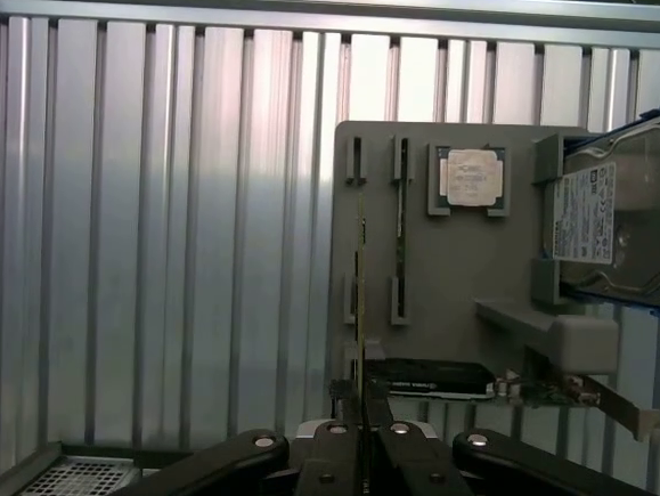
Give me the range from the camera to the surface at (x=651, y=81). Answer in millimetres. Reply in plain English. 367 millimeters, roughly.
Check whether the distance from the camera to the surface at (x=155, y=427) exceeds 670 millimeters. No.
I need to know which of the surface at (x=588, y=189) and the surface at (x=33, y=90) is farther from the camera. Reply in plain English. The more distant is the surface at (x=33, y=90).
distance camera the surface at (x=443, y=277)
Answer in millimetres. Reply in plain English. Depth: 358 millimeters.
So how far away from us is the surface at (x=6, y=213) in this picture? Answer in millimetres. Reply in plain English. The camera is 372 millimeters from the surface at (x=6, y=213).
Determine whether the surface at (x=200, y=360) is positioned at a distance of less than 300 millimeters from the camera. No.
